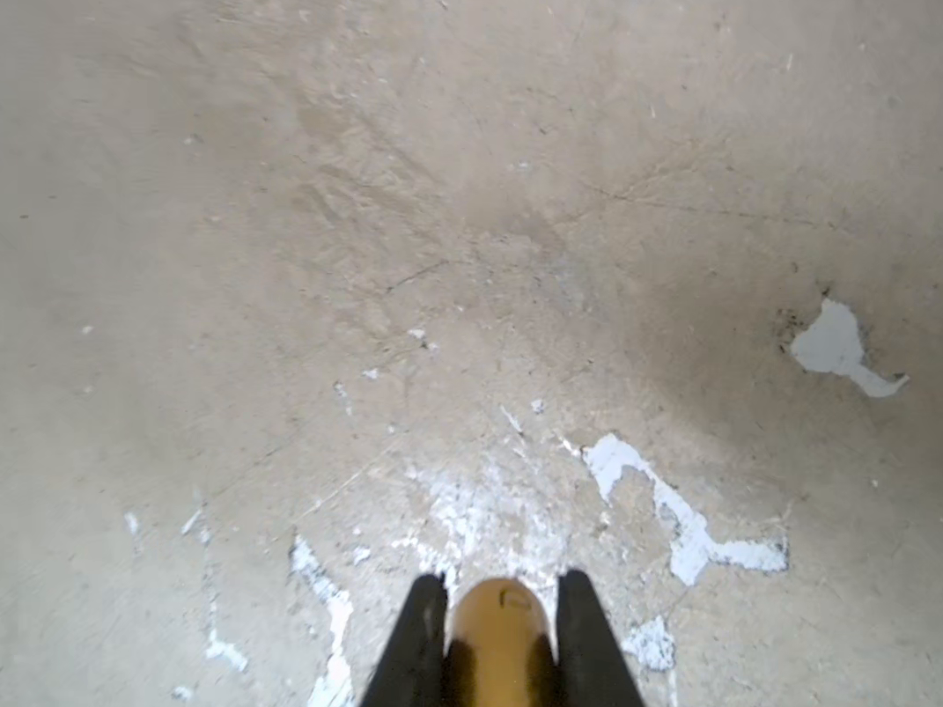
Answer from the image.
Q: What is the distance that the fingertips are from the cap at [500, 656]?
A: 1.8 cm
